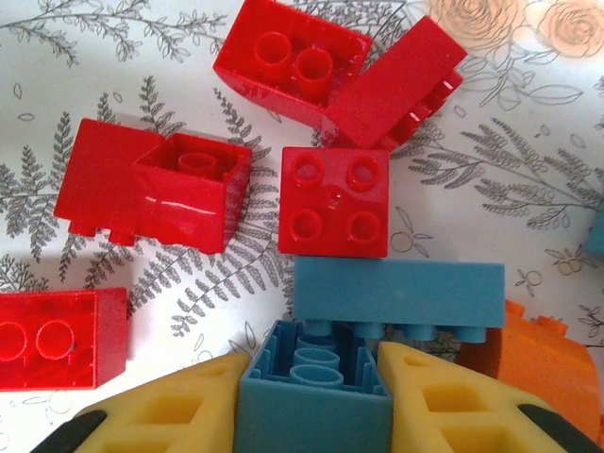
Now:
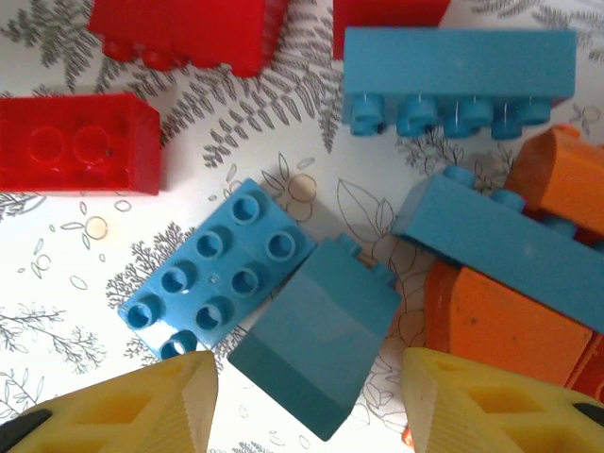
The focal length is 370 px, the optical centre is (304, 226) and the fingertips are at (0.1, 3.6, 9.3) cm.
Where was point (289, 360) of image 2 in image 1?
out of view
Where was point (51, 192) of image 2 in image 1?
[12, 391]
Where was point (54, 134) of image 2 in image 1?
[16, 329]
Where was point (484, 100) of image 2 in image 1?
[424, 326]
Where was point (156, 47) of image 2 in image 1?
[121, 231]
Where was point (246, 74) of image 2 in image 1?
[210, 253]
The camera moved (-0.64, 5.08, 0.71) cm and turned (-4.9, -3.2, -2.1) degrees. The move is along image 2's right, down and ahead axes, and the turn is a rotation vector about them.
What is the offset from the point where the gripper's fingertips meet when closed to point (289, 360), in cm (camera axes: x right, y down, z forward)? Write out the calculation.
Match in image 1: out of view, so can't triangulate
Depth by eye ≈ 9.9 cm
Right of the camera = (x - centre x) · depth / focal length = (289 - 304) · 9.9 / 370 = -0.4 cm
Down from the camera = (y - centre y) · depth / focal length = (360 - 226) · 9.9 / 370 = 3.6 cm
From the fingertips = (right, down, depth) - fingertips = (-0.4, 3.6, 9.9) - (0.1, 3.6, 9.3) = (-0.5, 0.0, 0.6) cm
Would the fingertips close on that exact spot? yes
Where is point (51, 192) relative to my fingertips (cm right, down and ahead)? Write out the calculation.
Match in image 1: (12, 391)
Lens distortion: small
Corrected for the turn = (12, 391) rotated by (4.9, 3.2, 2.1) degrees = (48, 339)
Shift in y = 339 - 192 = 147 px
Pixels from centre = 339 - 226 = 113 px
Depth = (focal length · move down - pixels from centre · move ahead) / shift = (370 · 5.08 - 113 · 0.71) / 147 = (1879.6 - 80.23) / 147 = 1799.37 / 147 = 12.2 cm
Right of the camera ≈ -8.5 cm
Down from the camera ≈ -1.1 cm
From the fingertips = (right, down, depth) - fingertips = (-8.5, -1.1, 12.2) - (0.1, 3.6, 9.3) = (-8.6, -4.7, 2.9) cm
Would the fingertips close on that exact spot? no
